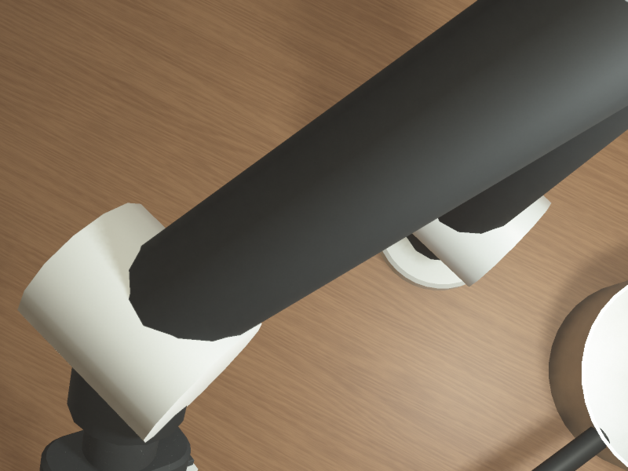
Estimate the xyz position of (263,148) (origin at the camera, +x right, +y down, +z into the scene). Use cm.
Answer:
(-5.5, -9.4, 87.0)

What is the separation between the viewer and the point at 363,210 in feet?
1.274

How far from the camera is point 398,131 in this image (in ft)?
1.209

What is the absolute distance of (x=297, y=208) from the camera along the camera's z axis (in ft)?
1.309

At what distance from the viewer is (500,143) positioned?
357mm

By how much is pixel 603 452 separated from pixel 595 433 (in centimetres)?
5.0

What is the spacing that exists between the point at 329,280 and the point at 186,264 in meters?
0.079

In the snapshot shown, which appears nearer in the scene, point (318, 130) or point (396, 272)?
point (318, 130)

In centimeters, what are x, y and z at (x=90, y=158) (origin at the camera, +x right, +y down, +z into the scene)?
(-24.3, -8.4, 86.9)

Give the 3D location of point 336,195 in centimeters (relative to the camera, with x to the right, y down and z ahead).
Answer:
(1.1, -1.9, 38.8)

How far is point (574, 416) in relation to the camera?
76.9 cm

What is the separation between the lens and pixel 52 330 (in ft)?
1.556

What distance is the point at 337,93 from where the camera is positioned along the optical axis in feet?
2.881

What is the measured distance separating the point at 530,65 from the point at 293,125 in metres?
0.550

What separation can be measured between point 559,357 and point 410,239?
189 mm

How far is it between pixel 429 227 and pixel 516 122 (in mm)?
328

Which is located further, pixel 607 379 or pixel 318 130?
pixel 607 379

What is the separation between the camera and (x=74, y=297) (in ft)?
1.512

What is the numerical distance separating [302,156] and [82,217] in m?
0.521

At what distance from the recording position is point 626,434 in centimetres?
82.0

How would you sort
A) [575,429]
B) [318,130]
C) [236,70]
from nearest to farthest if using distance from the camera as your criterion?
[318,130], [575,429], [236,70]

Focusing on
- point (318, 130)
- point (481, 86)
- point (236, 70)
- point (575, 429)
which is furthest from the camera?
point (236, 70)

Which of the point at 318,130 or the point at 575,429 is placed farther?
the point at 575,429
